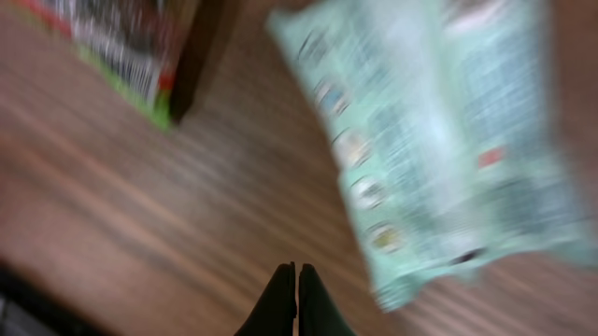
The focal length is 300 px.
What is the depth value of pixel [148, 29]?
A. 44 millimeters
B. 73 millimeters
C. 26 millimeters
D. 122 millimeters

D

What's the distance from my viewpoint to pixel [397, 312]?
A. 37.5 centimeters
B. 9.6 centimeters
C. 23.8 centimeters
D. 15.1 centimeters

D

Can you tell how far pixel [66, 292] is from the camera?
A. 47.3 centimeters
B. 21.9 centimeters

B

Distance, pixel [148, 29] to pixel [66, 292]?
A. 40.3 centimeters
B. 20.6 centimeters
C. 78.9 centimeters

B

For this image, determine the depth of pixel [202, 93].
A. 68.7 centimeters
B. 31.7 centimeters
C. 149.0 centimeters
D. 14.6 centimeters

D

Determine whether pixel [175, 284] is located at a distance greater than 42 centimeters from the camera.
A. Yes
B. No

B

